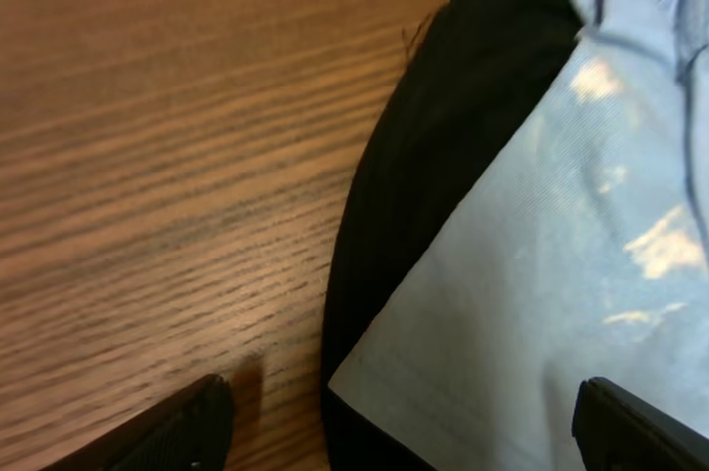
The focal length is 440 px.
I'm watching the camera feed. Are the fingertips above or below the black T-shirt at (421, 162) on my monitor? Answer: below
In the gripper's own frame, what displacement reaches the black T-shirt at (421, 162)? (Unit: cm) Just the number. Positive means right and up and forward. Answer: [1, 4, 5]
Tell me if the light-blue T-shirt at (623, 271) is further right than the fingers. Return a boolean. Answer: true
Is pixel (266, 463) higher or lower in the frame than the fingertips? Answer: lower
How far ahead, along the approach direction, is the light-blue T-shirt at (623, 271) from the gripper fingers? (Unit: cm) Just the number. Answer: 4
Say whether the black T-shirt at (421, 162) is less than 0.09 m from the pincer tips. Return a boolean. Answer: true
